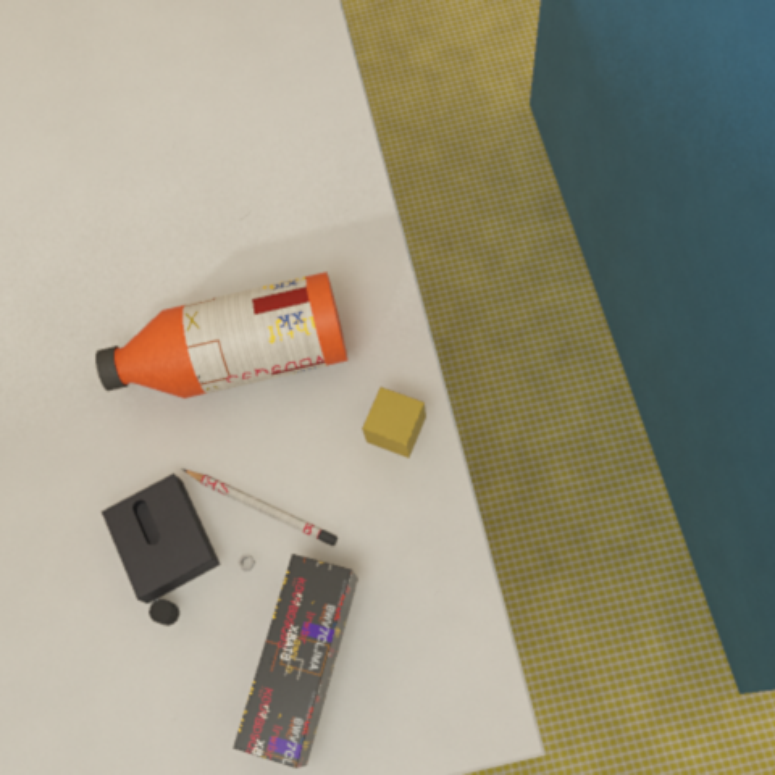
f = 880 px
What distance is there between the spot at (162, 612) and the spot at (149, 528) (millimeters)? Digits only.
59
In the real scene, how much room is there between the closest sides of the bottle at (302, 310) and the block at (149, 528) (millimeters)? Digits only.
52
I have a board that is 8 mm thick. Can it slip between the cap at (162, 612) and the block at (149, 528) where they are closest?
No.
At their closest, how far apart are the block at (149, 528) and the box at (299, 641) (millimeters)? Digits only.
53
